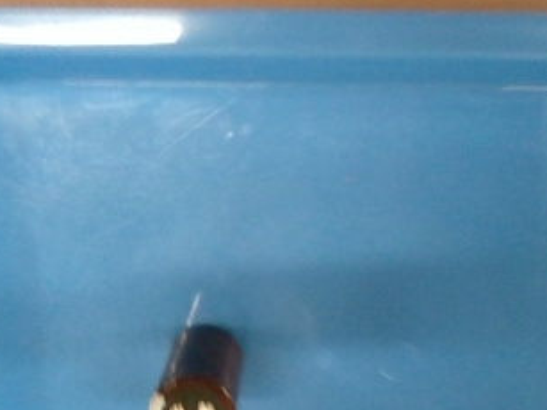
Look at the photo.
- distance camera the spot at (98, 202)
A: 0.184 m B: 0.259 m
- B: 0.259 m
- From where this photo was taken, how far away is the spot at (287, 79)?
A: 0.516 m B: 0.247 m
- B: 0.247 m
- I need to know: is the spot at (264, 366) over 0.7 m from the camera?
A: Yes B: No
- B: No
